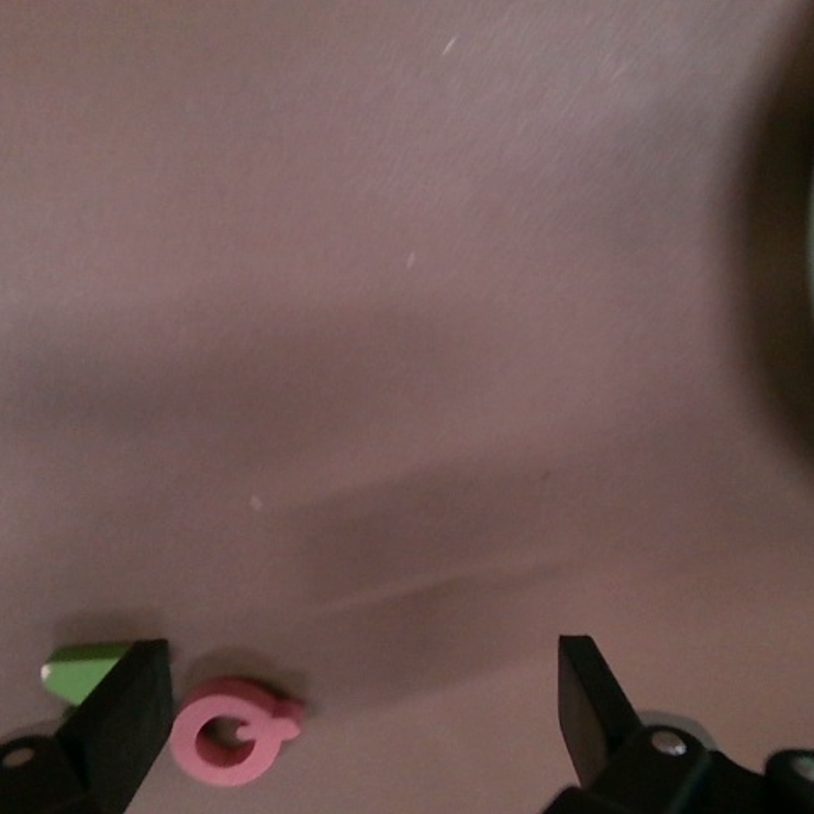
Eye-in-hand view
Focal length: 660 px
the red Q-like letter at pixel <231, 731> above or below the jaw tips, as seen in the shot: below
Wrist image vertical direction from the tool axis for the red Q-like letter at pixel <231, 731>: down
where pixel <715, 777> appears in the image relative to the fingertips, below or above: below
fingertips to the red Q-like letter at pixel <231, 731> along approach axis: 0.034 m
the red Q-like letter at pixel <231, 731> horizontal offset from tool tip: 0.044 m to the left
